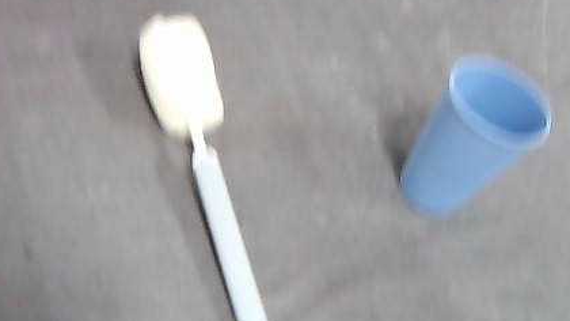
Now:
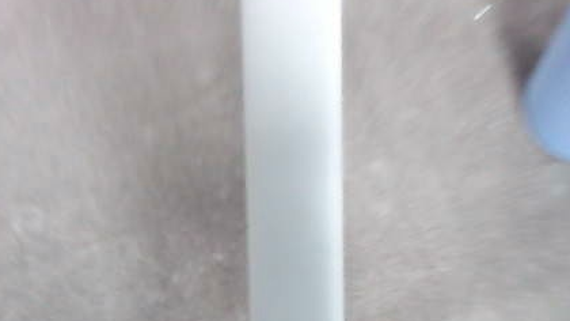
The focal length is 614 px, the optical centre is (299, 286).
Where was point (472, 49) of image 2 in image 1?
[369, 150]
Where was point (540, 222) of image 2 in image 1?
[410, 244]
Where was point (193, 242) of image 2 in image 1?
[202, 224]
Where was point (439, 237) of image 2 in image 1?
[352, 243]
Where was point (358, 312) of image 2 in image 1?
[305, 277]
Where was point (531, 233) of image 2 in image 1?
[405, 249]
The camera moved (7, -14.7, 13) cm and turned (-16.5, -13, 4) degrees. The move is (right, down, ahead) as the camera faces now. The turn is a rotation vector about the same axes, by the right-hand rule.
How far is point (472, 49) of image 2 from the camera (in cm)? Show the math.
In image 1: (369, 150)
Lens distortion: small
Without the rotation = (369, 150) rotated by (16.5, 13, -4) degrees = (517, -80)
Parallax in y = -80 - 49 = -129 px
Pixels from centre = -80 - 286 = -366 px
Depth = (focal length * move down - pixels from centre * move ahead) / parallax = (614 * (-14.7) - (-366) * 13) / (-129) = (-9025.8 - (-4758)) / (-129) = -4267.8 / (-129) = 33.1 cm
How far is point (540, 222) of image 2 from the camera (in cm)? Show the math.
In image 1: (410, 244)
Lens distortion: small
Without the rotation = (410, 244) rotated by (16.5, 13, -4) degrees = (567, 32)
Parallax in y = 32 - 222 = -190 px
Pixels from centre = 32 - 286 = -254 px
Depth = (focal length * move down - pixels from centre * move ahead) / parallax = (614 * (-14.7) - (-254) * 13) / (-190) = (-9025.8 - (-3302)) / (-190) = -5723.8 / (-190) = 30.1 cm
